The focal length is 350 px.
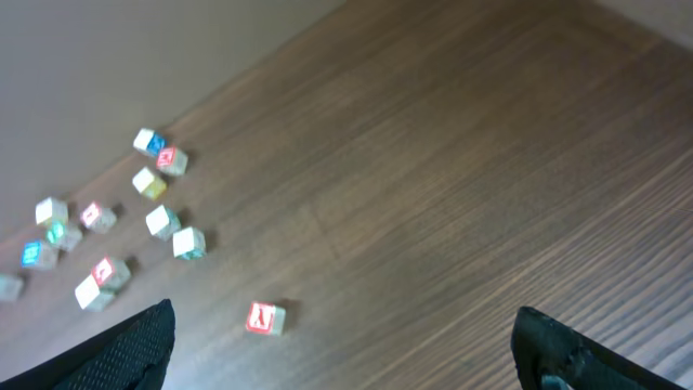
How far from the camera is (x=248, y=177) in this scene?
51.1 centimetres

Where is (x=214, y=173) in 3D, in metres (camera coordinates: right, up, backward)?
(-0.194, 0.031, -0.531)

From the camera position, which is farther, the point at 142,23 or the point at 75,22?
the point at 142,23

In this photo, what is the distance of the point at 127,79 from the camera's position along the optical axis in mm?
518

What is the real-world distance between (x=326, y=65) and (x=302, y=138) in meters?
0.138

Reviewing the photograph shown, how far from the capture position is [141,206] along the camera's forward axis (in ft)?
1.779

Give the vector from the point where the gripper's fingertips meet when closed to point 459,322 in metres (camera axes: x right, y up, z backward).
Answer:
(0.121, -0.098, -0.268)

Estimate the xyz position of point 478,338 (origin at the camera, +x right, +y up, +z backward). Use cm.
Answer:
(13.6, -14.6, -35.3)

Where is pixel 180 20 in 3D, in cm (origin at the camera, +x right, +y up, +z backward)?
(-23.3, 24.9, -49.8)

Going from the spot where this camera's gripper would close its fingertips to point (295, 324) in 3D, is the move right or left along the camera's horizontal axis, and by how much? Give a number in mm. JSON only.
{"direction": "left", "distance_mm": 56}

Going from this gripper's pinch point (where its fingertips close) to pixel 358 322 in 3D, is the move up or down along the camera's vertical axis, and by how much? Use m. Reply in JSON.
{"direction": "down", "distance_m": 0.107}

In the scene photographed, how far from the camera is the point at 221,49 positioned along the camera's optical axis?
561mm

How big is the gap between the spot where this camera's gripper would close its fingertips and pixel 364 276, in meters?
0.320

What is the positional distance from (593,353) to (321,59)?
1.878 feet

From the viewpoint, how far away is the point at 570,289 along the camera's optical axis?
1.147ft

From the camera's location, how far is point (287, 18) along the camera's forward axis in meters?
0.582

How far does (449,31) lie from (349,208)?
31.5cm

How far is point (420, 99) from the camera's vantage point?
491mm

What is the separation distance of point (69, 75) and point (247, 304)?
0.395m

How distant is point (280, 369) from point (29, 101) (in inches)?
19.15

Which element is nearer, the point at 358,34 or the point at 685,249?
the point at 685,249

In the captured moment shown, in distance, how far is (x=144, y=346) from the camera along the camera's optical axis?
8.1 cm

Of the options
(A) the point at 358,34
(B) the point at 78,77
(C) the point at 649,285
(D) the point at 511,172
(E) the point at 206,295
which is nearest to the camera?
(C) the point at 649,285

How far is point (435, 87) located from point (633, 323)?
34.9cm

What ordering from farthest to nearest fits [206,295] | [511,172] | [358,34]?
[358,34], [206,295], [511,172]

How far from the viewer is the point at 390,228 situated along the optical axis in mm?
425

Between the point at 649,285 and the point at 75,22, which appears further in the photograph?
the point at 75,22
